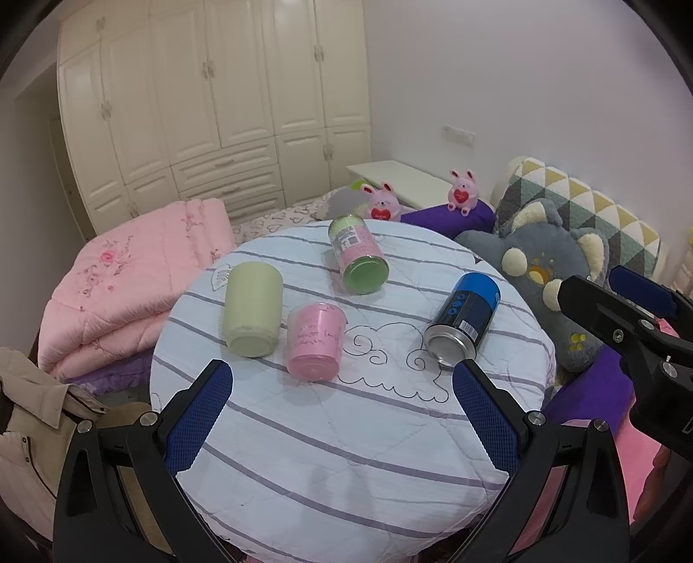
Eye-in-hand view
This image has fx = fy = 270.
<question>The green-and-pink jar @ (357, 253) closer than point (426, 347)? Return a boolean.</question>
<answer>false</answer>
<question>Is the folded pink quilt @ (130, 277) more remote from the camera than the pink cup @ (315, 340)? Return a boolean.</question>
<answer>true</answer>
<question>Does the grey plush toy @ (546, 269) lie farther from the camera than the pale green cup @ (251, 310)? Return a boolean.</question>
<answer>true</answer>
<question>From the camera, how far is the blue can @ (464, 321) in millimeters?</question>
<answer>roughly 254 mm</answer>
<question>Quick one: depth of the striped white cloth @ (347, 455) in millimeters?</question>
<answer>roughly 213 mm</answer>
